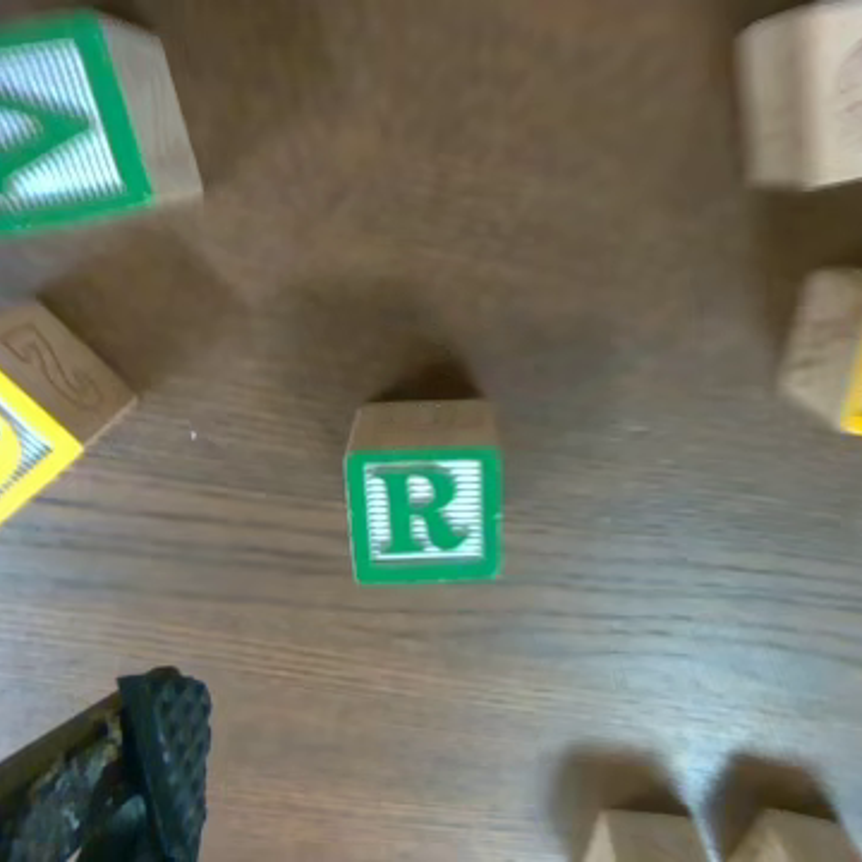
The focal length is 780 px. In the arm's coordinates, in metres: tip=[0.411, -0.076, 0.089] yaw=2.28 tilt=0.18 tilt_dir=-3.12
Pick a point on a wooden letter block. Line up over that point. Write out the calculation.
Wooden letter block: pixel (425, 456)
Spot straight below the gripper: (491, 499)
Offset right in the image ≈ -0.013 m
Offset up in the image ≈ 0.010 m
Image right, in the arm's axes = (cos(yaw), sin(yaw)) = (cos(2.28), sin(2.28)) = (-0.651, 0.759)
Image up, in the arm's axes = (-sin(yaw), cos(yaw)) = (-0.759, -0.651)
Move = offset right · image right + offset up · image up = -0.013 · (-0.651, 0.759) + 0.010 · (-0.759, -0.651) = (0.001, -0.016) m
Target = tip + move = (0.411, -0.076) + (0.001, -0.016) = (0.412, -0.092) m
Length of the move = √(0.001² + (-0.016)²) = 0.016 m
Lined up before the move (within 0.02 m)? 0.016 < 0.02, so yes
